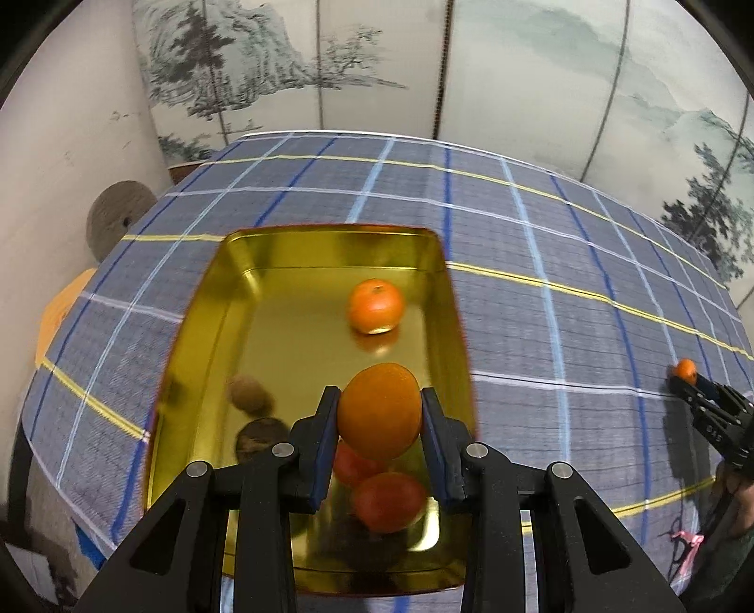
How wide is the small tangerine, so I know how far to open the claw?
a: 4.1 cm
b: 2.5 cm
Answer: a
How far from the camera would you say the round orange citrus fruit is?
a: 5.4 cm
b: 9.8 cm
Answer: b
between the gold rectangular toffee tin and the small tangerine which is further from camera
a: the gold rectangular toffee tin
b: the small tangerine
Answer: a
Tell me the distance between the round orange citrus fruit located at x=380, y=411 and the gold rectangular toffee tin located at x=325, y=250.
a: 36.5 cm
b: 24.9 cm
c: 17.0 cm
Answer: c
